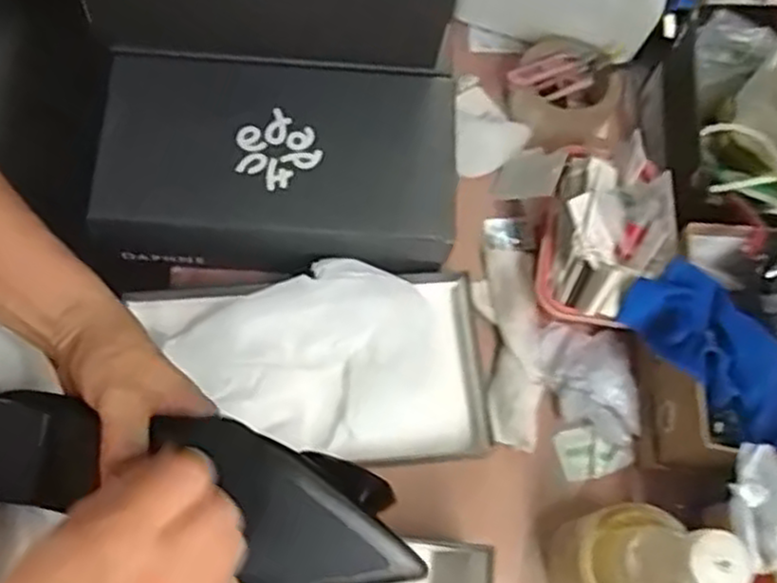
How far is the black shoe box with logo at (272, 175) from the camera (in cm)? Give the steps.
Edges: (96, 157), (457, 182)
Physical size ~ 31.9 cm
Apparent size = sqrt((457 - 96)**2 + (182 - 157)**2) = 362 px
Focal length ~ 760 px
Depth = focal length * physical size / apparent size = 760 * 31.9 / 362 = 67.0 cm
